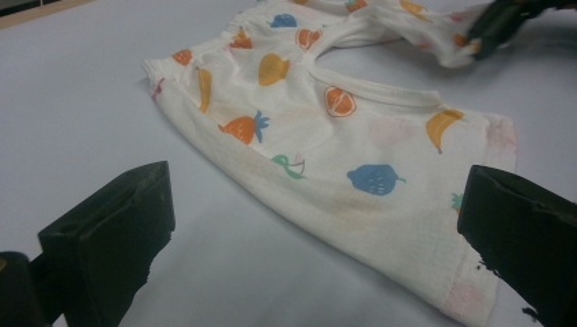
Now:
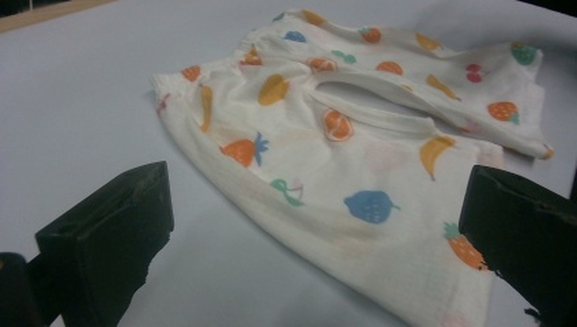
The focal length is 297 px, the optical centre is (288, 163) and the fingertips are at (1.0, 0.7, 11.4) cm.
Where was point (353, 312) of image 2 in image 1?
[356, 283]
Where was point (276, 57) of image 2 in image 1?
[268, 39]
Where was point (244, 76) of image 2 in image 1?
[237, 58]
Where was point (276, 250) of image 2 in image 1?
[278, 223]
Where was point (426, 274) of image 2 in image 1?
[433, 244]
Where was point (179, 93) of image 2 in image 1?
[174, 77]
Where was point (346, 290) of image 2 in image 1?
[349, 261]
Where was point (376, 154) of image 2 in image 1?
[380, 129]
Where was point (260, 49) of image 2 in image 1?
[249, 31]
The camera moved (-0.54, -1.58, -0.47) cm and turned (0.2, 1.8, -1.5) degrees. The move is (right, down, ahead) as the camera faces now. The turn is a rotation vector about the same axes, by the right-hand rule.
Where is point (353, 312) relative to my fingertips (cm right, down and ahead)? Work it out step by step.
In image 1: (356, 283)
Lens distortion: small
With the camera's turn undone = (356, 283) rotated by (-0.2, -1.8, 1.5) degrees = (343, 285)
Disparity in y = 285 - 312 = -27 px
Pixels from centre = 285 - 163 = 122 px
Depth = (focal length × move down - pixels from centre × move ahead) / disparity = (297 × (-1.58) - 122 × (-0.47)) / (-27) = (-469.26 - (-57.34)) / (-27) = -411.92 / (-27) = 15.3 cm
Right of the camera = (x - centre x) × depth / focal length = (353 - 288) × 15.3 / 297 = 3.3 cm
Down from the camera = (y - centre y) × depth / focal length = (312 - 163) × 15.3 / 297 = 7.7 cm
From the fingertips = (right, down, depth) - fingertips = (3.3, 7.7, 15.3) - (1.0, 0.7, 11.4) = (2.3, 7.0, 3.9) cm
Between the fingers? no
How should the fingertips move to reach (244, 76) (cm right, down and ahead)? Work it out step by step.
In image 1: (237, 58)
Lens distortion: small
With the camera's turn undone = (237, 58) rotated by (-0.2, -1.8, 1.5) degrees = (230, 57)
Disparity in y = 57 - 76 = -19 px
Pixels from centre = 57 - 163 = -106 px
Depth = (focal length × move down - pixels from centre × move ahead) / disparity = (297 × (-1.58) - (-106) × (-0.47)) / (-19) = (-469.26 - 49.82) / (-19) = -519.08 / (-19) = 27.3 cm
Right of the camera = (x - centre x) × depth / focal length = (244 - 288) × 27.3 / 297 = -4.0 cm
Down from the camera = (y - centre y) × depth / focal length = (76 - 163) × 27.3 / 297 = -8.0 cm
From the fingertips = (right, down, depth) - fingertips = (-4.0, -8.0, 27.3) - (1.0, 0.7, 11.4) = (-5.0, -8.7, 15.9) cm
Between the fingers? no
